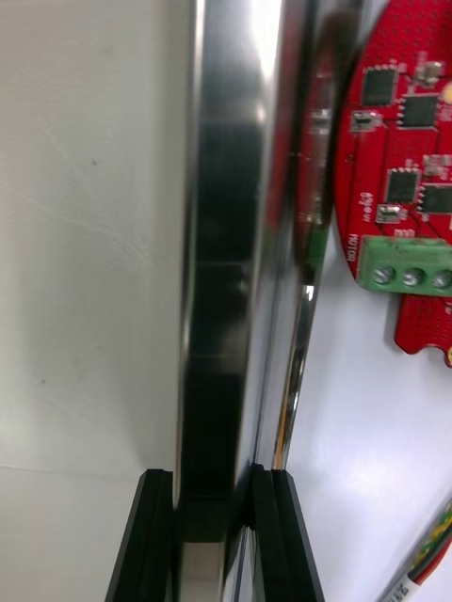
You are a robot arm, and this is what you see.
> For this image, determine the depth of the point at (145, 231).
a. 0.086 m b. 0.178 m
a
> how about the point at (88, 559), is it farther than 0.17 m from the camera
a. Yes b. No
b
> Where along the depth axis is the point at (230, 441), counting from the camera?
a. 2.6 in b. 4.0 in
a
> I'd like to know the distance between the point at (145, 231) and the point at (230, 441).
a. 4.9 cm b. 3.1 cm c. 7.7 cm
a
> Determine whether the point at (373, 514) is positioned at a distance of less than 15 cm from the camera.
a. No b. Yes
b
